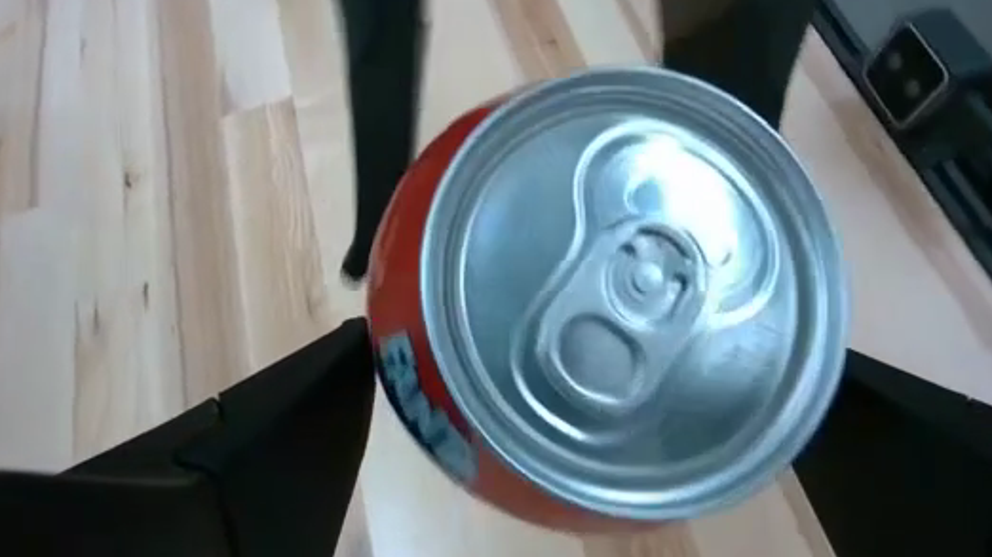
What is the vertical displacement of the can from the gripper axis in the gripper's own frame?
up by 0.024 m

Sideways adjustment for the can?
right by 0.002 m

